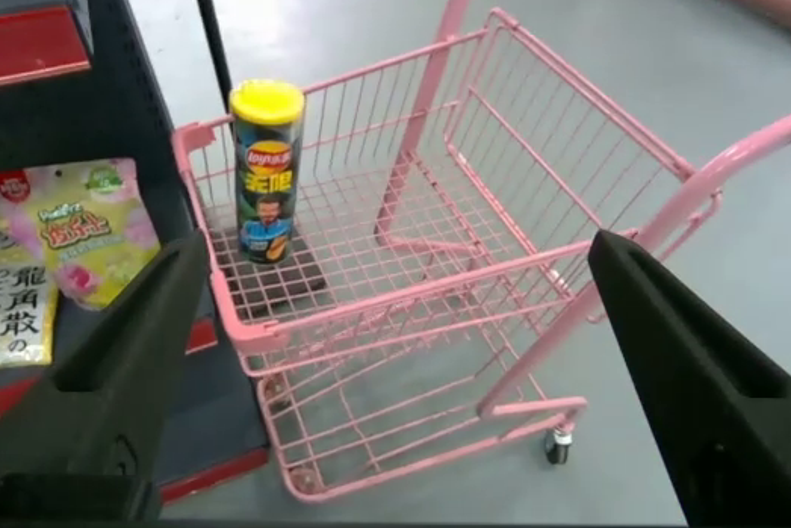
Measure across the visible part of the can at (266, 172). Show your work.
Real size ~ 5.8 cm
Opposite edges: (236, 172), (295, 172)
Size in pixels = 295 - 236 = 59 px
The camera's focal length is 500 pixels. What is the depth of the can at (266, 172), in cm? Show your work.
Depth = focal length * real size / size in pixels = 500 * 5.8 / 59 = 49.2 cm
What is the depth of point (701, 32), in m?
2.35
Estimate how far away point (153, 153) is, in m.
0.79
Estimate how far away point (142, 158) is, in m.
0.79
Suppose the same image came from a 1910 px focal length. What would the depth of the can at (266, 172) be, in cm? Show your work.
Depth = focal length * real size / size in pixels = 1910 * 5.8 / 59 = 187.8 cm
